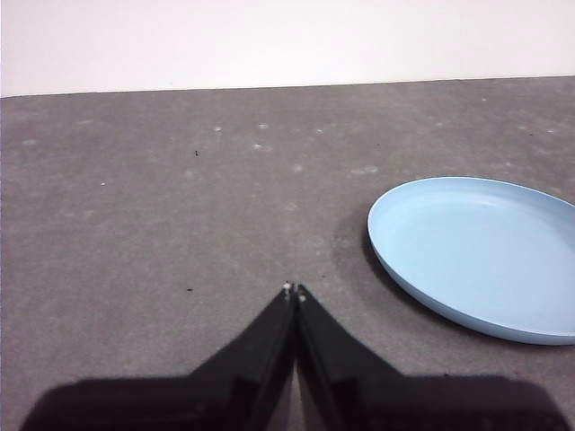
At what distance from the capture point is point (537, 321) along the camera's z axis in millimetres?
275

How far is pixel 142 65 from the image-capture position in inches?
27.24

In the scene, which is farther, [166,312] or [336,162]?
[336,162]

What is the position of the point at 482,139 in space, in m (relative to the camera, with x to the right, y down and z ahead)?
(0.256, -0.105, 0.561)

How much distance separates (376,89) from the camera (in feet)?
2.461

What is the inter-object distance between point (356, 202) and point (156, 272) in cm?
20.4

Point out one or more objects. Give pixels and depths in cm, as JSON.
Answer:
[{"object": "plate", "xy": [480, 255], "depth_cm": 33.4}]

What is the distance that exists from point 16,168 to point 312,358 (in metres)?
0.486

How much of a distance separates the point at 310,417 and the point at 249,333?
0.082 ft

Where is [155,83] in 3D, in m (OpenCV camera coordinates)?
(-0.240, -0.230, 0.710)

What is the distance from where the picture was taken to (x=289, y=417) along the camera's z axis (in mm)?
222

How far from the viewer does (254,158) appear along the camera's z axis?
1.622ft

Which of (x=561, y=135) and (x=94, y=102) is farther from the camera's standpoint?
(x=94, y=102)

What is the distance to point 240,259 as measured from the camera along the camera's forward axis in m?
0.330

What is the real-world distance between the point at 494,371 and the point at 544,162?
35.5cm

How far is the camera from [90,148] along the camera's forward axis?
0.503 metres

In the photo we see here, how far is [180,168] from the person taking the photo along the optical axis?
1.525 ft

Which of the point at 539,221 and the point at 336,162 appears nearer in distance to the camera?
the point at 539,221
